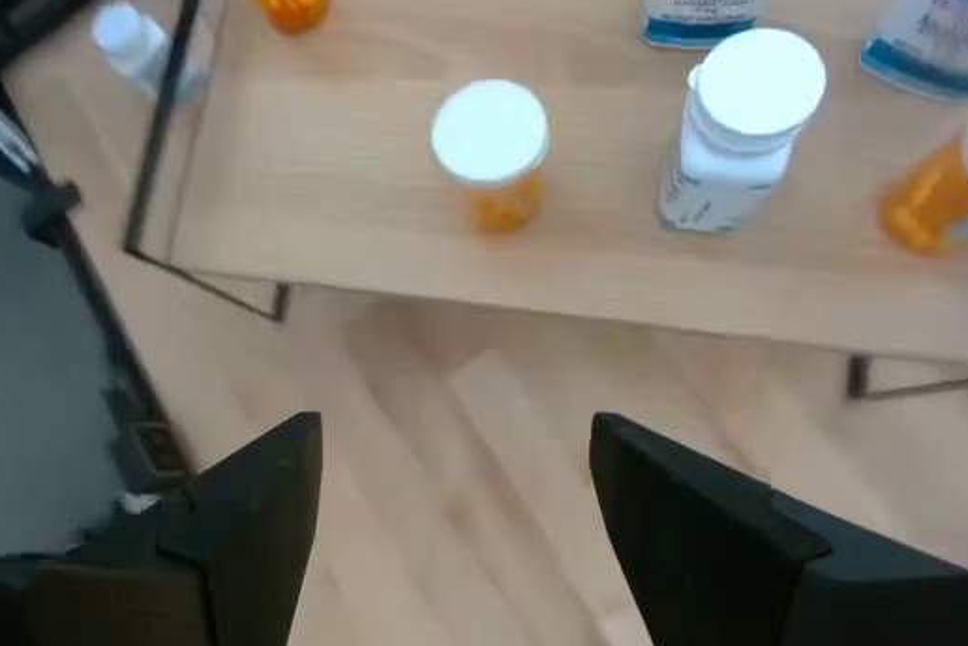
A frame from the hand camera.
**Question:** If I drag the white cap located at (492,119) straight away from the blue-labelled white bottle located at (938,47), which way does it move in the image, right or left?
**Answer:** left

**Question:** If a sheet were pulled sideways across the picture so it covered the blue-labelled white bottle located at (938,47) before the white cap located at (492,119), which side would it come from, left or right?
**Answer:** right

